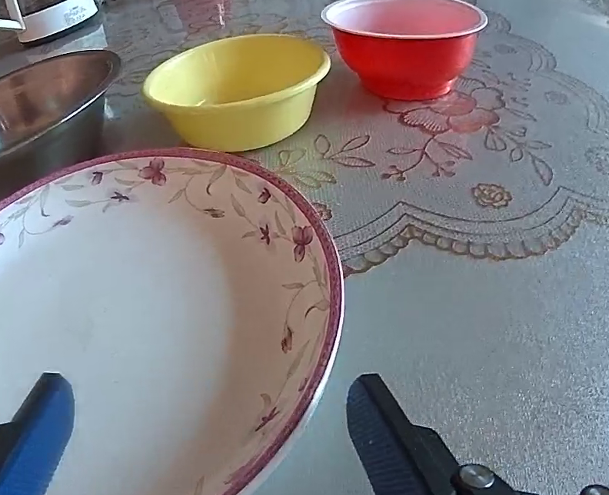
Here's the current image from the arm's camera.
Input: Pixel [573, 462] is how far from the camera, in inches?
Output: roughly 5.1 inches
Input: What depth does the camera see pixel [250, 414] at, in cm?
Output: roughly 14.6 centimetres
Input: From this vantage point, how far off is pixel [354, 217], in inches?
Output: roughly 8.8 inches
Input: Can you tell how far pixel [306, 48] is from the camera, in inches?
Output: roughly 11.4 inches
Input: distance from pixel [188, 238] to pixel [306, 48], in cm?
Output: roughly 15.6 centimetres
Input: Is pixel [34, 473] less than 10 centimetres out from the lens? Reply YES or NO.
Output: YES
